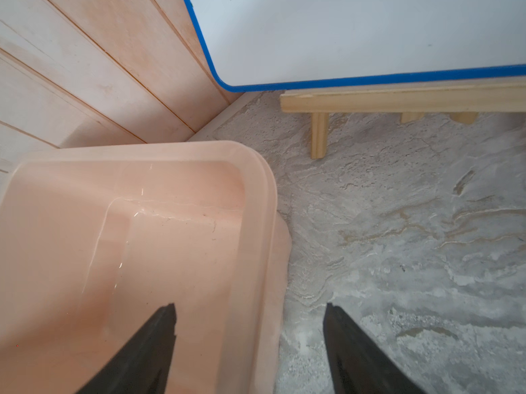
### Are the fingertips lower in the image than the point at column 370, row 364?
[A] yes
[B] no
[B]

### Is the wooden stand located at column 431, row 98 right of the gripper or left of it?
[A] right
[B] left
[A]

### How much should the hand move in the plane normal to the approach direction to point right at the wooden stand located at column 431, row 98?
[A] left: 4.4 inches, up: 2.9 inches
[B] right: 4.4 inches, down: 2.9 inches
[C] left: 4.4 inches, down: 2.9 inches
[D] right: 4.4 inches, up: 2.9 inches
[D]

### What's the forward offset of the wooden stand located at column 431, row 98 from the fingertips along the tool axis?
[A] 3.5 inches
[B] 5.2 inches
[A]

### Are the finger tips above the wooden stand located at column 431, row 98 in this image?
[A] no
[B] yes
[A]

